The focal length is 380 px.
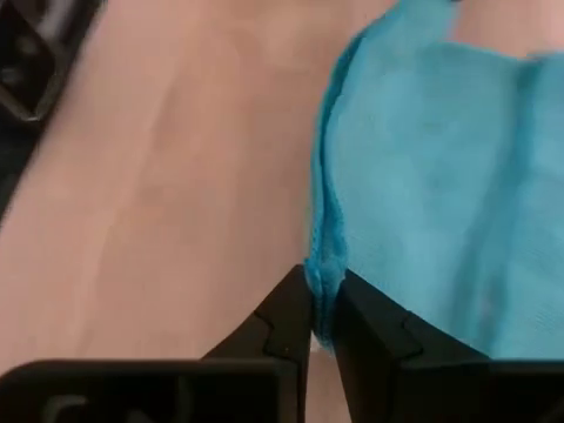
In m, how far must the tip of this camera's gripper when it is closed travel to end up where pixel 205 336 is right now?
0.071

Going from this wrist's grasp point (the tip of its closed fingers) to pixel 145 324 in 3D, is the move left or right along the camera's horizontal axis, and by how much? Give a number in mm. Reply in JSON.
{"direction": "left", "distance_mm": 69}

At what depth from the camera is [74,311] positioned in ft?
0.517

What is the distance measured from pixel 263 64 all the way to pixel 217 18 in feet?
0.145

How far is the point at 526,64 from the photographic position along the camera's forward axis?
209 millimetres

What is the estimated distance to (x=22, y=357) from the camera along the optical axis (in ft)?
0.494

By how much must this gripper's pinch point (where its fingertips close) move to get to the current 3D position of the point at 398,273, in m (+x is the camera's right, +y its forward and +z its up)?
(0.037, 0.054, -0.007)

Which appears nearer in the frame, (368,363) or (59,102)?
(368,363)

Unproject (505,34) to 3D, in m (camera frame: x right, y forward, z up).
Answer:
(0.135, 0.225, 0.106)

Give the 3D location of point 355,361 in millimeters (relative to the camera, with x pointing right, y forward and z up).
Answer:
(15, 79, -31)

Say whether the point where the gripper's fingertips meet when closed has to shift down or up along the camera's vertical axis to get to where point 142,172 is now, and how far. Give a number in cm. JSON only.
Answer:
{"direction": "up", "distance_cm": 3.8}

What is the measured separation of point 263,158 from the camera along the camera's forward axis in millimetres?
188

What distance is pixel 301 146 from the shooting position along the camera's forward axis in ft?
0.628

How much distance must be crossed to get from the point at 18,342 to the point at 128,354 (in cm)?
4.5

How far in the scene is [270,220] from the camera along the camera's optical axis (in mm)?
175

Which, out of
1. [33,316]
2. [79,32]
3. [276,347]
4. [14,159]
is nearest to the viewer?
[276,347]

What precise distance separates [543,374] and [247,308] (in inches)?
5.23

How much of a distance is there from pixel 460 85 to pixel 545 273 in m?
0.104

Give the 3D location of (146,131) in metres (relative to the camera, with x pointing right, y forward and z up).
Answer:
(-0.068, 0.194, 0.041)

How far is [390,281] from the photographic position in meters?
0.161

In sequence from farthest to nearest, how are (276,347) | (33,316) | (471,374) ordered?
(33,316)
(276,347)
(471,374)

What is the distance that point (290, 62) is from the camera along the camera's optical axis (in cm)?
21.3

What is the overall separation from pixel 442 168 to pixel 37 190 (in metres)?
0.194

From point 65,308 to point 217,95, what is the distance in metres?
0.124

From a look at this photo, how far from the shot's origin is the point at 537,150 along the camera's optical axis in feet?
0.614

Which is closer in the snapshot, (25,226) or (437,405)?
(437,405)
